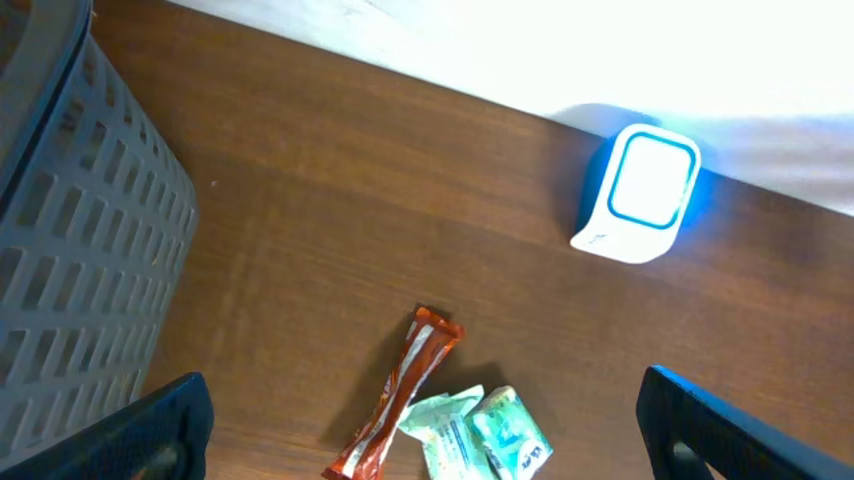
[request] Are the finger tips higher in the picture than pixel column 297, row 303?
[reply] No
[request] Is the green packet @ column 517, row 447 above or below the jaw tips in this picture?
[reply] Below
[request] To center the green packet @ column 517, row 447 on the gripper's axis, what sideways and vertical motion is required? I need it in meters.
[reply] 0.081 m to the right / 0.269 m down
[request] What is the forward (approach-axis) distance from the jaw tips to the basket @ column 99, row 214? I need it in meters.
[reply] Around 0.162 m
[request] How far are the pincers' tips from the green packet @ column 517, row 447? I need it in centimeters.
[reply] Around 34.5 cm
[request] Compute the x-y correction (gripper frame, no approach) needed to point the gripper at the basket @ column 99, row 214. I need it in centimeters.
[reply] 19.3 cm to the left / 2.4 cm down
